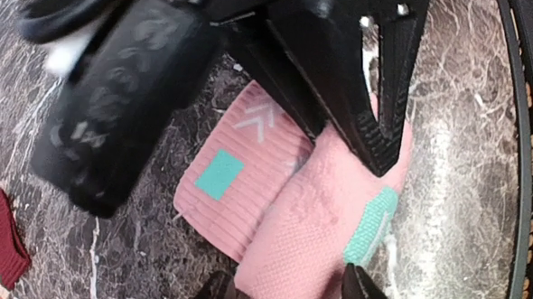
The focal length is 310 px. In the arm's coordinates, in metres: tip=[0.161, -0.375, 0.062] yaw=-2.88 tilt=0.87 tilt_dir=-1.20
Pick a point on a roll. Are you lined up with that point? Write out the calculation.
Roll: pixel (316, 248)
Going straight down, the gripper lands at: (290, 278)
Offset right in the picture ≈ 0.009 m
Offset up in the picture ≈ 0.010 m
Picture right, in the arm's axes = (cos(yaw), sin(yaw)) = (cos(-2.88), sin(-2.88)) = (-0.966, -0.259)
Picture up, in the arm's axes = (-sin(yaw), cos(yaw)) = (0.259, -0.966)
Move = offset right * picture right + offset up * picture up = 0.009 * (-0.966, -0.259) + 0.010 * (0.259, -0.966) = (-0.006, -0.012) m
Goal = tip + move = (0.161, -0.375) + (-0.006, -0.012) = (0.155, -0.387) m
Distance to move = sqrt((-0.006)^2 + (-0.012)^2) = 0.013 m
Lined up (within 0.02 m)? 0.013 < 0.02, so yes
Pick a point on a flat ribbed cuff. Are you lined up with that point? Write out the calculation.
Flat ribbed cuff: pixel (238, 175)
Going straight down, the gripper lands at: (290, 278)
Offset right in the picture ≈ -0.026 m
Offset up in the picture ≈ 0.044 m
Picture right, in the arm's axes = (cos(yaw), sin(yaw)) = (cos(-2.88), sin(-2.88)) = (-0.966, -0.259)
Picture up, in the arm's axes = (-sin(yaw), cos(yaw)) = (0.259, -0.966)
Move = offset right * picture right + offset up * picture up = -0.026 * (-0.966, -0.259) + 0.044 * (0.259, -0.966) = (0.037, -0.036) m
Goal = tip + move = (0.161, -0.375) + (0.037, -0.036) = (0.198, -0.411) m
Distance to move = sqrt(0.037^2 + (-0.036)^2) = 0.052 m
Lined up (within 0.02 m)? 0.052 >= 0.02, so no
